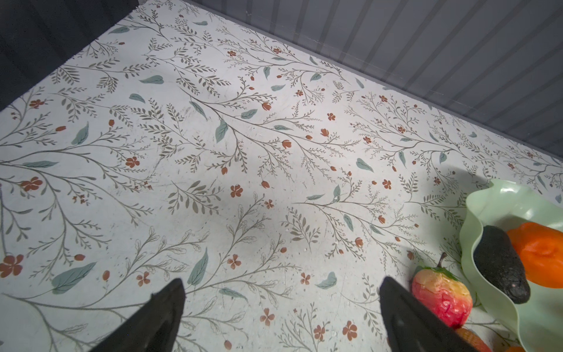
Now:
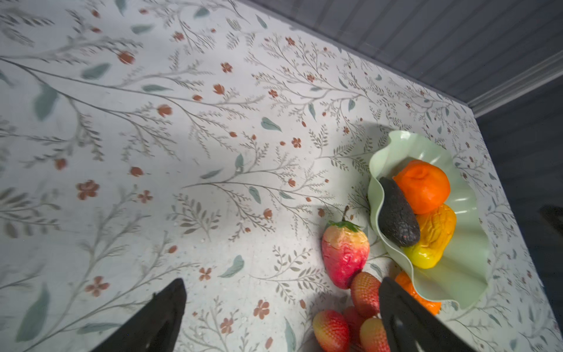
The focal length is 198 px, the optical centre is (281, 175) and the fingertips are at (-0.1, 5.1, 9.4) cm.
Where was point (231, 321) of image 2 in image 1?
[323, 330]
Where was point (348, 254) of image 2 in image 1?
[447, 301]
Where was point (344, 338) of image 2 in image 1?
out of view
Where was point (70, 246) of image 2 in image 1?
[222, 227]
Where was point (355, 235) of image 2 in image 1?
[455, 285]
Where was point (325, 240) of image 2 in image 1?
[417, 282]
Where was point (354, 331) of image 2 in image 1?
out of view
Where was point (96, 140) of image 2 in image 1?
[244, 158]
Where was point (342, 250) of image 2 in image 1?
[440, 295]
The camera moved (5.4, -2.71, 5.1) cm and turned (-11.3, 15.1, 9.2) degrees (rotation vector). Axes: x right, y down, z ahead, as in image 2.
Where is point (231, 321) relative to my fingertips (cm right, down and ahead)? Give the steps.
In image 1: (323, 330)
Lens distortion: small
With the camera's turn undone = (323, 330) rotated by (11.3, -15.1, -9.2) degrees = (286, 268)
Parallax in x = 286 - 231 = 55 px
Pixels from centre = 286 - 281 = 5 px
Depth = (focal length * move right - pixels from centre * move ahead) / parallax = (198 * 5.4 - 5 * 5.1) / 55 = (1069.2 - 25.5) / 55 = 1043.7 / 55 = 19.0 cm
Right of the camera ≈ -4.9 cm
Down from the camera ≈ 13.2 cm
From the fingertips = (right, down, depth) - fingertips = (-4.9, 13.2, 19.0) - (-0.1, 5.1, 9.4) = (-4.8, 8.1, 9.6) cm
Between the fingers? no
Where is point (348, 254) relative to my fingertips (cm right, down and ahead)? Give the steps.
In image 1: (447, 301)
Lens distortion: small
With the camera's turn undone = (447, 301) rotated by (11.3, -15.1, -9.2) degrees = (375, 220)
Parallax in y = 220 - 254 = -34 px
Pixels from centre = 220 - 175 = 45 px
Depth = (focal length * move down - pixels from centre * move ahead) / parallax = (198 * (-2.71) - 45 * 5.1) / (-34) = (-536.58 - 229.5) / (-34) = -766.08 / (-34) = 22.5 cm
Right of the camera ≈ 7.6 cm
Down from the camera ≈ 8.3 cm
From the fingertips = (right, down, depth) - fingertips = (7.6, 8.3, 22.5) - (-0.1, 5.1, 9.4) = (7.7, 3.2, 13.1) cm
Between the fingers? no
